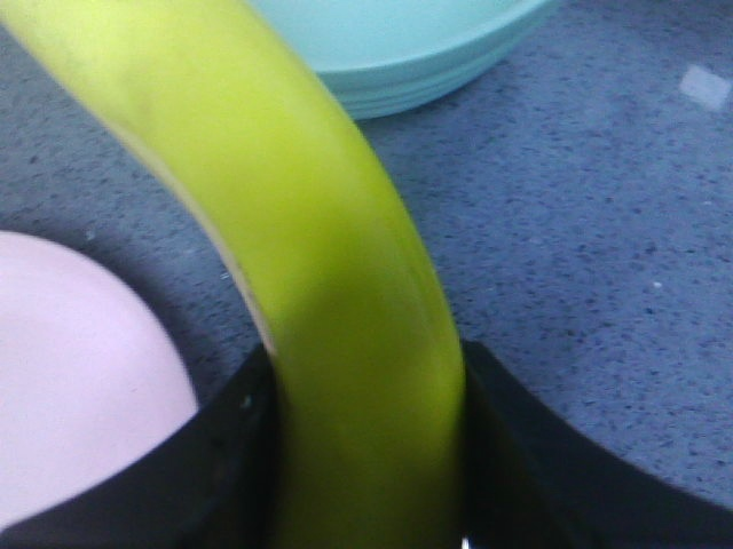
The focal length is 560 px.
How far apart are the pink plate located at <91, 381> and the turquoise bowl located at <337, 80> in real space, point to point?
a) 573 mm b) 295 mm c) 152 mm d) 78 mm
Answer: c
